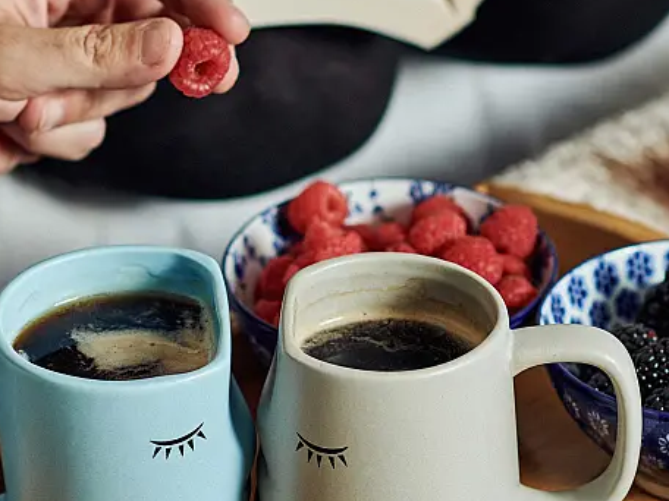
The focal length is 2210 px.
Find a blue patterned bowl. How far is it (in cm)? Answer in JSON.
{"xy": [360, 210], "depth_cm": 87.4}
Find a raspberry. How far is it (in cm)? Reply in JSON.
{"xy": [201, 62], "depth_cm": 78.2}
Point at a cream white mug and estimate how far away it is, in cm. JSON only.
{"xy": [411, 453], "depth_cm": 65.5}
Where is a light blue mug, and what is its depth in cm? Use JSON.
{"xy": [96, 450], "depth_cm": 66.4}
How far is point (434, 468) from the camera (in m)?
0.659
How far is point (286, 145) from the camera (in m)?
1.011
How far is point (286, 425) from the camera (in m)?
0.672
